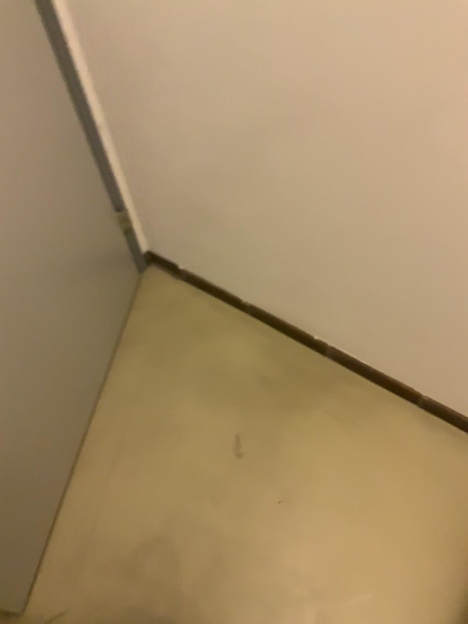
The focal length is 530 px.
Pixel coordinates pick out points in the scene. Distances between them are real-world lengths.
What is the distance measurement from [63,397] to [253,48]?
0.85 meters

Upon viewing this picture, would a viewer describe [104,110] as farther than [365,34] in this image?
Yes

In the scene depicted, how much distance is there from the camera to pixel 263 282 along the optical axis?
1.34 meters

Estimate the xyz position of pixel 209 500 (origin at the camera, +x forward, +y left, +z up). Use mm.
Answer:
(1227, 54, -453)

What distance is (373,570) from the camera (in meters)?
1.12

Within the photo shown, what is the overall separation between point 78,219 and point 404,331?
77 cm

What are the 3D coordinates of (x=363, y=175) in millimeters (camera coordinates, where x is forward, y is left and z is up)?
(880, -218, 218)

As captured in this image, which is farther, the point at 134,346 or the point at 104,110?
the point at 134,346

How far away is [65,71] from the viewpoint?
1.11 metres

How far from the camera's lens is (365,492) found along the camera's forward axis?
1.21 m

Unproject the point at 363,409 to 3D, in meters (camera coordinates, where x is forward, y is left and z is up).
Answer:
(1.32, -0.33, -0.26)

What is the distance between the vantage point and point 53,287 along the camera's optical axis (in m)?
1.12

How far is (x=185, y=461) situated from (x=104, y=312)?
441 millimetres

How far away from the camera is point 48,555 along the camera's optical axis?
3.89 ft

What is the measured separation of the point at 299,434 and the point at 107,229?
72 cm

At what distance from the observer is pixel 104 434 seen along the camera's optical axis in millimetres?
1348

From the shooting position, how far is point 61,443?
1221mm

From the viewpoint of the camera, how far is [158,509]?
1.23 metres

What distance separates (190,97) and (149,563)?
3.23 feet

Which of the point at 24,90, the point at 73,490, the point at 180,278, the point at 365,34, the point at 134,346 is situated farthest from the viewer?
the point at 180,278

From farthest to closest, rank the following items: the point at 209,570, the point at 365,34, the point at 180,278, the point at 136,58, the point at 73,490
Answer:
the point at 180,278 → the point at 73,490 → the point at 209,570 → the point at 136,58 → the point at 365,34

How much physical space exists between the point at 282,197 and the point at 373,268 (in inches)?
9.0

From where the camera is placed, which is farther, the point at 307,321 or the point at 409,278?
the point at 307,321
